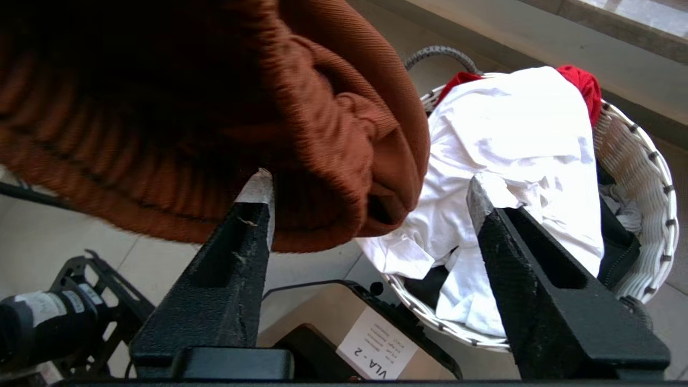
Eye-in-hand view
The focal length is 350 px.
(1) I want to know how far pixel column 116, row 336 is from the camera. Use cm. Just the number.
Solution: 45.2
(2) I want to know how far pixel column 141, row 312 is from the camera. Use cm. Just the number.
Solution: 45.1
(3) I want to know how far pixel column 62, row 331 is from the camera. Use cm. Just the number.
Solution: 41.5
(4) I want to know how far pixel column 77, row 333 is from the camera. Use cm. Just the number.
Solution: 42.9
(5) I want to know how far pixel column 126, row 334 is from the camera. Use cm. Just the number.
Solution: 44.9
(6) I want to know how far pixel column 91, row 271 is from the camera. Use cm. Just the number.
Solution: 49.2
